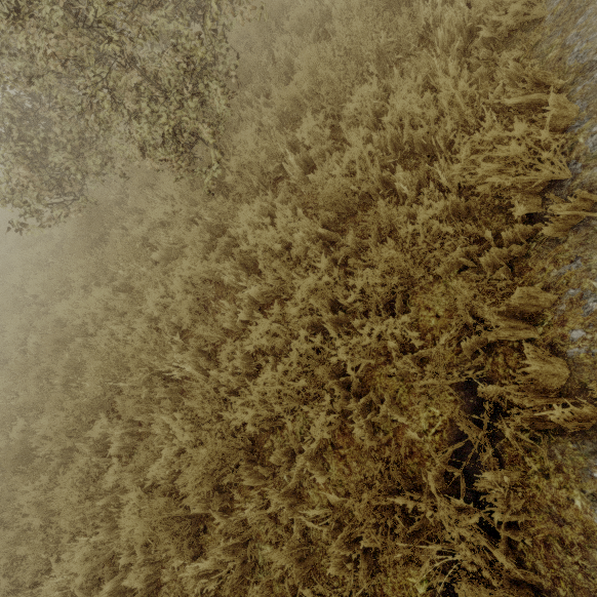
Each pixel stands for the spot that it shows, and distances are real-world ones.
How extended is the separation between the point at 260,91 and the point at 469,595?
257 inches

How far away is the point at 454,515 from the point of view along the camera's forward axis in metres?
2.20

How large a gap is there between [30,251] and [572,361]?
1027cm

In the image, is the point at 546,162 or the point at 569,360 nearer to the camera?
the point at 569,360

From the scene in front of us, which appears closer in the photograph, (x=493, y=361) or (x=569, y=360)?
(x=569, y=360)

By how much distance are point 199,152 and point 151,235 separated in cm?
173

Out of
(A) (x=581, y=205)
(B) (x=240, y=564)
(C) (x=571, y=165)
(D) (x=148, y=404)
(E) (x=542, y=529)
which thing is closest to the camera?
(E) (x=542, y=529)

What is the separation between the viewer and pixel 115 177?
7653 mm

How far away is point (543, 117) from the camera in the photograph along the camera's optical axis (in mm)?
2879

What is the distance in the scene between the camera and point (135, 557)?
3.59 metres

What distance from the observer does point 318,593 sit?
2.67 m

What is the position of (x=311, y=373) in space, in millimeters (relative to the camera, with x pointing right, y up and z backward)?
(131, -766, -3290)

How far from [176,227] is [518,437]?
16.2 ft

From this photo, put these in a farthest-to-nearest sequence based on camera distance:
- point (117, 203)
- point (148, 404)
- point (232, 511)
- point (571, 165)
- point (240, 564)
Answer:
point (117, 203) → point (148, 404) → point (232, 511) → point (240, 564) → point (571, 165)

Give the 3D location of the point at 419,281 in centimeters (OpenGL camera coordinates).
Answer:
(112, 15, -304)

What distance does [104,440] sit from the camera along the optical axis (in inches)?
190

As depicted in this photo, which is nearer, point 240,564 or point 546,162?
point 546,162

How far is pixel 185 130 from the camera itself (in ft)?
14.1

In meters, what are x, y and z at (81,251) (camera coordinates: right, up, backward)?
(-4.02, 0.86, -6.16)

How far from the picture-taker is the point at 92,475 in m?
4.37

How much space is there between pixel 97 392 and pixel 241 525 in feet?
9.63

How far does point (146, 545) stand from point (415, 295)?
4252mm

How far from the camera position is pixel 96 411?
16.2ft
